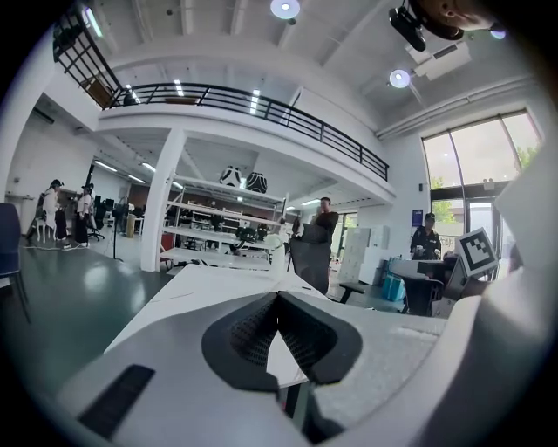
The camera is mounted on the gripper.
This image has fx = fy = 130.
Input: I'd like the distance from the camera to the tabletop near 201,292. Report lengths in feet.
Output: 1.4 feet
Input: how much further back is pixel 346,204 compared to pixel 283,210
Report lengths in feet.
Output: 7.8 feet
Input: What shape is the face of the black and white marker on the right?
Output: Square
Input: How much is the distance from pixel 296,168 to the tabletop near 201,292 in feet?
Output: 10.3 feet
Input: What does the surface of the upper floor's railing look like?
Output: It is made of dark horizontal bars with upright posts.
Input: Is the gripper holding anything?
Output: No, there is nothing visible between the gripper's fingers.
